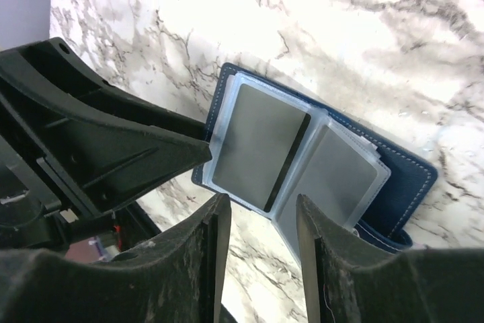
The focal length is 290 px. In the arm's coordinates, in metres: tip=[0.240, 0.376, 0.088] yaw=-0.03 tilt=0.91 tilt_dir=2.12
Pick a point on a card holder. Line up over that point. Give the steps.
Card holder: at (305, 131)
Spot straight below the gripper: (313, 181)
Error right in the picture: about -0.008 m
Error up in the picture: about 0.032 m
Picture right, in the arm's axes = (cos(yaw), sin(yaw)) = (cos(-0.03), sin(-0.03)) = (1.000, -0.030)
Picture up, in the arm's axes = (-sin(yaw), cos(yaw)) = (0.030, 1.000)
Move = error right * picture right + error up * picture up = -0.008 * (1.000, -0.030) + 0.032 * (0.030, 1.000) = (-0.007, 0.032) m
Target = tip + move = (0.240, 0.376) + (-0.007, 0.032) = (0.233, 0.408) m
Distance to move = sqrt((-0.007)^2 + 0.032^2) = 0.033 m
Lined up to begin with (within 0.02 m)? 0.033 >= 0.02, so no
